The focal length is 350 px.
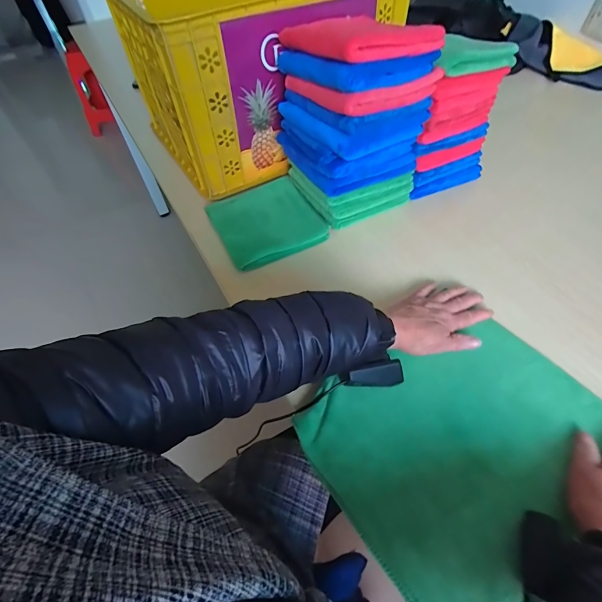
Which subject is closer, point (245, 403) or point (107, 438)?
point (107, 438)

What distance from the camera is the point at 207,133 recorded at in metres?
0.636

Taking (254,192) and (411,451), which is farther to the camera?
(254,192)

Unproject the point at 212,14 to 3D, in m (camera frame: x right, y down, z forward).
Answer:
(-0.137, -0.446, 0.545)

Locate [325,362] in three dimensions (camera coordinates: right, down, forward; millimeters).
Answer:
(25, 63, 360)

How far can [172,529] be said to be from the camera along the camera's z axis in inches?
7.48

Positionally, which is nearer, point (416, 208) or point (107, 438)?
point (107, 438)

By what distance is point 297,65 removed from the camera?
566 millimetres

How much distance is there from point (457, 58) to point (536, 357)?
0.455 meters

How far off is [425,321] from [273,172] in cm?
48.6

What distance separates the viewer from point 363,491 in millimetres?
374

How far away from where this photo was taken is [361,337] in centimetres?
37.4

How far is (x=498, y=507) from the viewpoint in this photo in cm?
35.2

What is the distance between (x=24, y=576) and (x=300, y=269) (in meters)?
0.516

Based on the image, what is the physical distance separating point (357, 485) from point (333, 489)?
2.6 cm

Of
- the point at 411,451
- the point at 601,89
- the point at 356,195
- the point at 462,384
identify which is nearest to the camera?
the point at 411,451

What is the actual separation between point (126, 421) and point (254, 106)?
23.20 inches

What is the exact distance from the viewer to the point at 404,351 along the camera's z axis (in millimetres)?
439

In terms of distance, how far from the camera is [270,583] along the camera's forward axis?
0.195 meters

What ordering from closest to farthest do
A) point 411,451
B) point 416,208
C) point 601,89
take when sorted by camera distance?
point 411,451 < point 416,208 < point 601,89

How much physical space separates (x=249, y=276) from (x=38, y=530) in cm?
46.9

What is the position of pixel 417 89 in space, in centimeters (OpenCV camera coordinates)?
(17.0, -30.9, 51.2)

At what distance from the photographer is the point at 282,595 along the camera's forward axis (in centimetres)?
19.9
